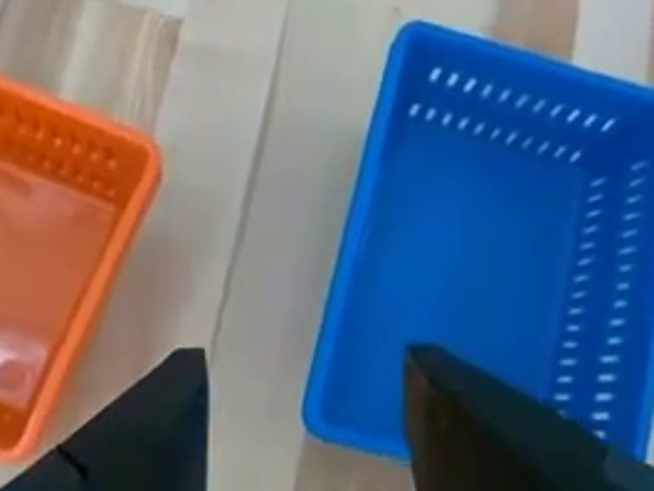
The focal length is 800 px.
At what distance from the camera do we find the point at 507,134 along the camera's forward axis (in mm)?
349

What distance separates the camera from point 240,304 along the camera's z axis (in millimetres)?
328

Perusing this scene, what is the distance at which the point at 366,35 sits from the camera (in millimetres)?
367

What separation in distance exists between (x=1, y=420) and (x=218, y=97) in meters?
0.161

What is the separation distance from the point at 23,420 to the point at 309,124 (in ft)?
0.561

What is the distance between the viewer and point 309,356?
32.9 centimetres

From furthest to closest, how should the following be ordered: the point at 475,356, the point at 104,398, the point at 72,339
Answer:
1. the point at 475,356
2. the point at 104,398
3. the point at 72,339

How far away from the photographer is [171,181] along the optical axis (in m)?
0.333

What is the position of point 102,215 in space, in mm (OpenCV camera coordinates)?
(-92, -12, 316)

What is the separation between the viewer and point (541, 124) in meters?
0.339

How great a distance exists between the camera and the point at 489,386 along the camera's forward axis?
95 mm

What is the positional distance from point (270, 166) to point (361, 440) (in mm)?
130

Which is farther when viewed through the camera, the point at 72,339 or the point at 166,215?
the point at 166,215

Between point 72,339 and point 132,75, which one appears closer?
point 72,339

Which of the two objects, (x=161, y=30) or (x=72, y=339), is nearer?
(x=72, y=339)

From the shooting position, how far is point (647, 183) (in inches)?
12.75

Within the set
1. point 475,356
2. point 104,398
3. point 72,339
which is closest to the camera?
point 72,339

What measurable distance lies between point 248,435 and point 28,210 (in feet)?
0.416

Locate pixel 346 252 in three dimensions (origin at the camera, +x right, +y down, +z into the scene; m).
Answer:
(0.006, 0.003, 0.278)

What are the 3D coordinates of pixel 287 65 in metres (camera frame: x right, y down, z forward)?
(-0.019, -0.080, 0.356)

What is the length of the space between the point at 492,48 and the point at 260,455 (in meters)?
0.179

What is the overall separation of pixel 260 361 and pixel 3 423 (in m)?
0.102

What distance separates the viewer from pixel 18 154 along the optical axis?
302mm
